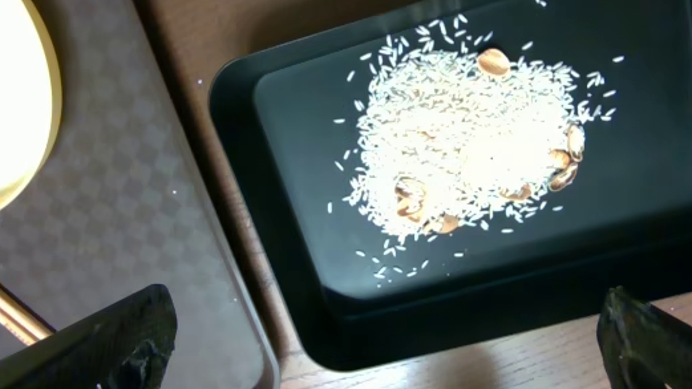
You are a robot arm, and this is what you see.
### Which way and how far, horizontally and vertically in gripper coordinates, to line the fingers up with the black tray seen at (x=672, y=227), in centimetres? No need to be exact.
Right by 18 centimetres / down by 7 centimetres

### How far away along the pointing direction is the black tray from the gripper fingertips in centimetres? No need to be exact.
15 centimetres

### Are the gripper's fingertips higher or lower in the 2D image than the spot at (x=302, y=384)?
Higher

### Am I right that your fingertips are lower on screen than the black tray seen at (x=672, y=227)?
Yes

